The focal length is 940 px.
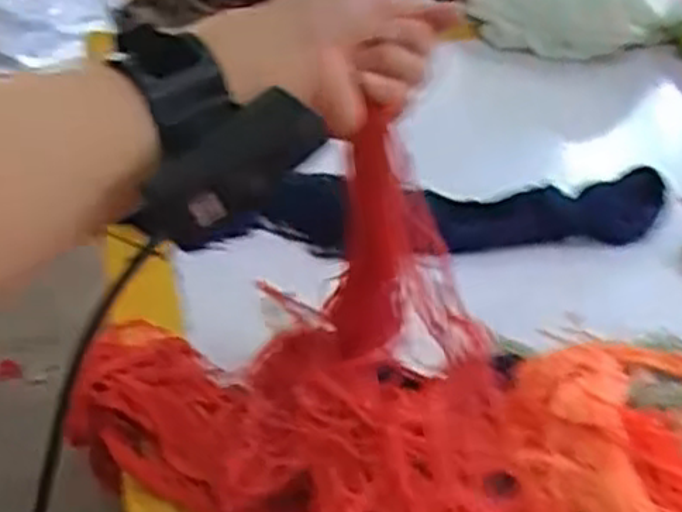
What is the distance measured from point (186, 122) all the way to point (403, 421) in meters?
0.188

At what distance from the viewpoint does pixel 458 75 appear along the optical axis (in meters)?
1.014

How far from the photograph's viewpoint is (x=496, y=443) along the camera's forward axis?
0.477m

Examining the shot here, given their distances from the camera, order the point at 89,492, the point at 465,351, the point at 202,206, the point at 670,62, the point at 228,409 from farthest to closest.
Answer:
the point at 89,492
the point at 670,62
the point at 465,351
the point at 228,409
the point at 202,206

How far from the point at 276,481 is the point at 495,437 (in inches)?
4.46

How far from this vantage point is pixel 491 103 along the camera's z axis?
1.025 metres

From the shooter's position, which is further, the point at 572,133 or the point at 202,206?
the point at 572,133

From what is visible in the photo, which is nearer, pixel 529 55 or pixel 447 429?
pixel 447 429

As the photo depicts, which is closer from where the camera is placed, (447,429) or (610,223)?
(447,429)

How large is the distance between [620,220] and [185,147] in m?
0.483

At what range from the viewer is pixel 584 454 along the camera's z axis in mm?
449

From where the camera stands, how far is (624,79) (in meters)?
1.053

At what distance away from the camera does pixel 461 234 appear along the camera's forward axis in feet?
2.395

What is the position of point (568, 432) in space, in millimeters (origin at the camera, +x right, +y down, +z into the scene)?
(112, 86, 461)

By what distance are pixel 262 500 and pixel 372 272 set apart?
0.132m

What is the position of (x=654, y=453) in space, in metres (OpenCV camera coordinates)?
(0.148, 0.093, 0.441)

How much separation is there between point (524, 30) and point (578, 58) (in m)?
0.075

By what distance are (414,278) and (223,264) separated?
0.179 m

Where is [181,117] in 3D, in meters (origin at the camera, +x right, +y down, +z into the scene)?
(-0.065, -0.056, 0.384)

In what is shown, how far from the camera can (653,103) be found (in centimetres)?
103.9

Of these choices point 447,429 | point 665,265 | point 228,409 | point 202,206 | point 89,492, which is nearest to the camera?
point 202,206

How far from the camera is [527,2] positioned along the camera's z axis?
1099mm

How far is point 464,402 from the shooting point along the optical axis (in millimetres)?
510
